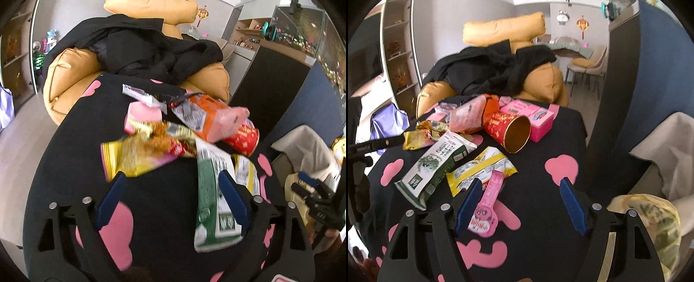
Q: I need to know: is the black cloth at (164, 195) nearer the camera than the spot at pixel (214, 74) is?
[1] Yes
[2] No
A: 1
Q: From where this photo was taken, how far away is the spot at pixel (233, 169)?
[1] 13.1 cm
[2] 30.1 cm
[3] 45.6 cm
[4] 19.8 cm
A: 4
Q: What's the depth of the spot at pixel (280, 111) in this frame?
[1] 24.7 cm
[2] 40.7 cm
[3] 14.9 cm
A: 2
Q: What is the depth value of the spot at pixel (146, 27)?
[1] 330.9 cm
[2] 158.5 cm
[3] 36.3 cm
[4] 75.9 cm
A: 3
